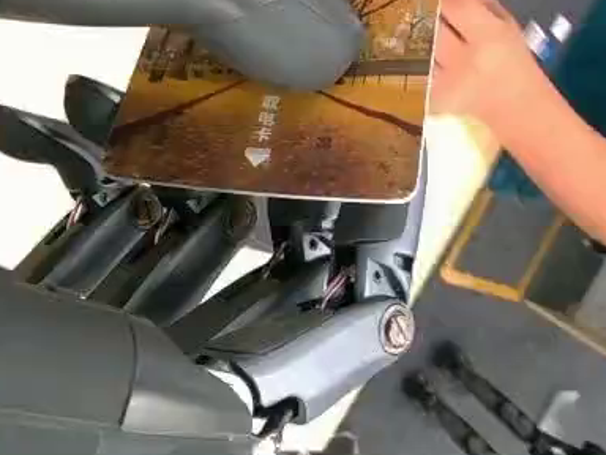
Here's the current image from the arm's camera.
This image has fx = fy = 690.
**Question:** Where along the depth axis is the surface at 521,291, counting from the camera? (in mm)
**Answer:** around 2705 mm

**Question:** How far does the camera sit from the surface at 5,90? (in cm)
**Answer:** around 29.9 cm

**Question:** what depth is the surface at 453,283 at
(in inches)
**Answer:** around 89.6 in

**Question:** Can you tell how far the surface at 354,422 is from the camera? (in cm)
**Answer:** around 221.5 cm

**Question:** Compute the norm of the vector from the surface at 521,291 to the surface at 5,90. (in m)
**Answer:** around 2.626 m

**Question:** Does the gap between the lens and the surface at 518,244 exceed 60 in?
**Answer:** yes

